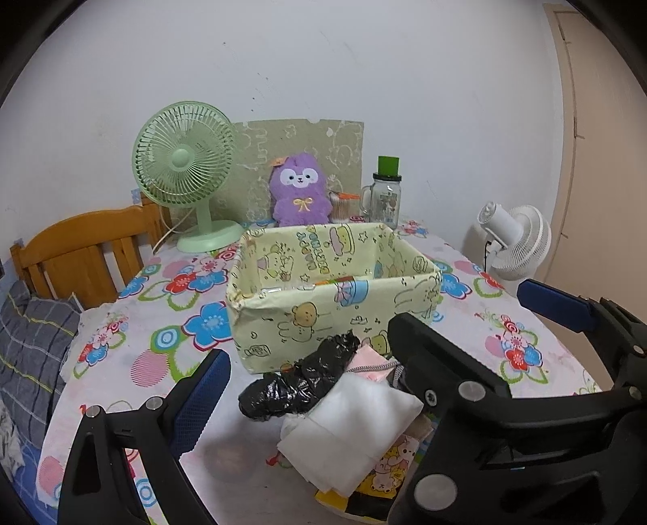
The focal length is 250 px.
### How far off is the point at (322,434) from whoever took this picture in mm?
About 143mm.

### Tell me if the point at (418,428) is beyond 400mm from the camera. Return a boolean.
False

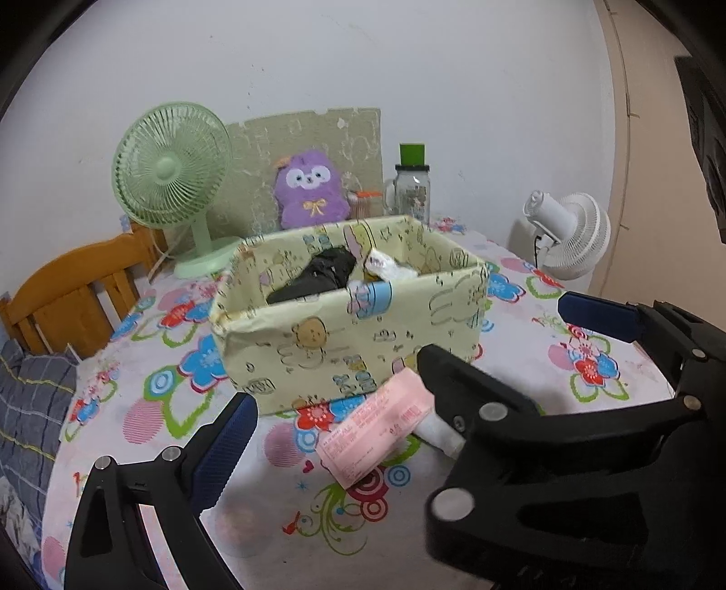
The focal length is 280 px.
### How far off is the point at (548,336) from whoever took this picture in mm?
About 265mm.

### Tell me if the point at (421,335) is beyond 100mm from the camera. Return a boolean.
True

